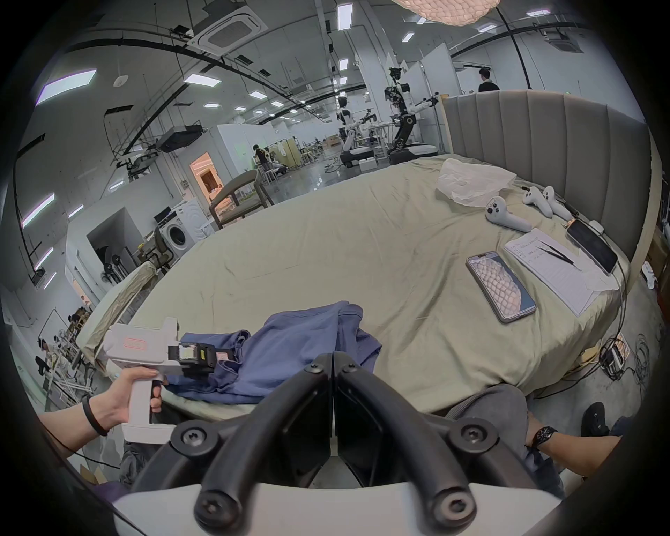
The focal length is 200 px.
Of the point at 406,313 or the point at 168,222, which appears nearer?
the point at 406,313

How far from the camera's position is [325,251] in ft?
1.684

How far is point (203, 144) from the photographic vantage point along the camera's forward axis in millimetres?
5428

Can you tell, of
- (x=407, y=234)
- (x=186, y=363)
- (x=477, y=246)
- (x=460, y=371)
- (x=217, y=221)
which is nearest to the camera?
(x=460, y=371)

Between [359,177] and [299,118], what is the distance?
24.408 ft

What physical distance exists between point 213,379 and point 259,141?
28.241ft

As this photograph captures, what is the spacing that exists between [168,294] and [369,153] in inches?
158.14

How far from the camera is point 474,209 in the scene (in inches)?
17.44

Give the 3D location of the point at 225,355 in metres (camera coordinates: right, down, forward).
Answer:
(-0.186, 0.147, 0.283)

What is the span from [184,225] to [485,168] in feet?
11.137

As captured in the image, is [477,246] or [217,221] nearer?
[477,246]

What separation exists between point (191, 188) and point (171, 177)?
3.340 ft

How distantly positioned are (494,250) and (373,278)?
0.860 ft

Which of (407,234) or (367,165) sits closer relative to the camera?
(407,234)

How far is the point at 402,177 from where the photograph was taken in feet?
2.618

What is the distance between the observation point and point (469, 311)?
0.828 ft

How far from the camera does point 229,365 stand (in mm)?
274

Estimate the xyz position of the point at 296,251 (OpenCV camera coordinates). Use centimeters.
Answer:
(-11.4, -5.1, 56.9)

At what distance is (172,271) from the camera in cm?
99.3

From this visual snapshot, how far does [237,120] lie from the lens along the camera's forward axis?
19.297ft

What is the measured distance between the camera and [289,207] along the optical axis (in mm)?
983

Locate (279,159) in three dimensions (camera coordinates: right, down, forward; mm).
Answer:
(-2122, -4110, 6605)

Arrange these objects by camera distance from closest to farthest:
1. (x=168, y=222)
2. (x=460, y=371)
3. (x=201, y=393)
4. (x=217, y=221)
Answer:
(x=460, y=371) → (x=201, y=393) → (x=217, y=221) → (x=168, y=222)
